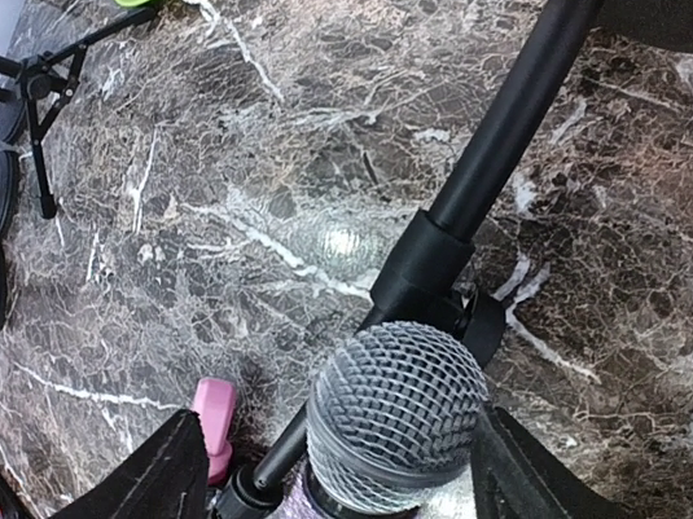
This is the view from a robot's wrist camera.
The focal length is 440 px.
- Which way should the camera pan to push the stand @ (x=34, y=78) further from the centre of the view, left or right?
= right
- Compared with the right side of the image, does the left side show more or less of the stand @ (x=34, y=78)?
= more
